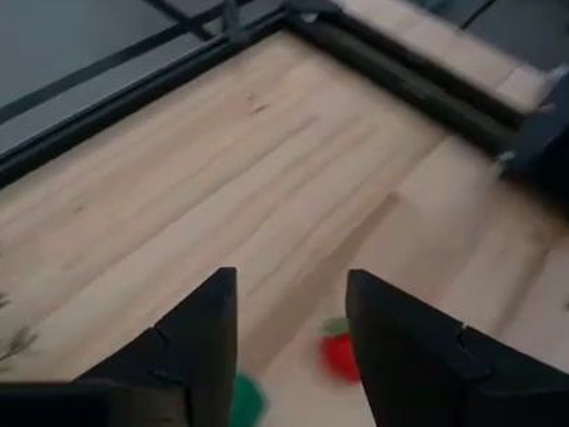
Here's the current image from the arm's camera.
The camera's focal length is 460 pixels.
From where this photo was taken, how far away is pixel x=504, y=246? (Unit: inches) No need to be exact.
Depth: 17 inches.
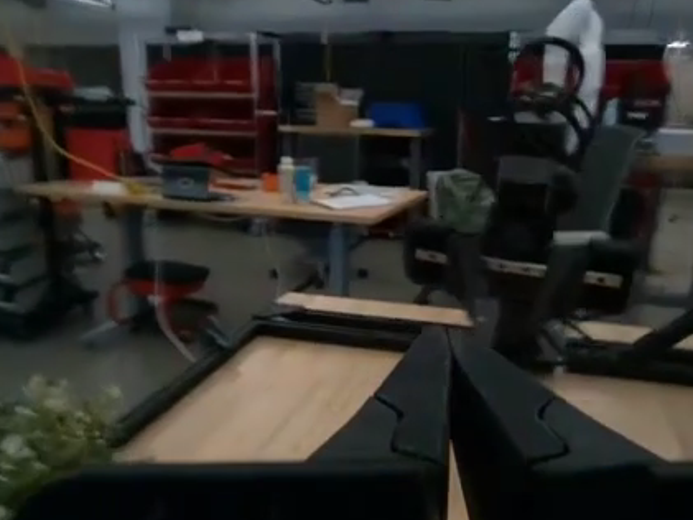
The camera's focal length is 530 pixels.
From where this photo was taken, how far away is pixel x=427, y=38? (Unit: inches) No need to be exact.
Depth: 165 inches.
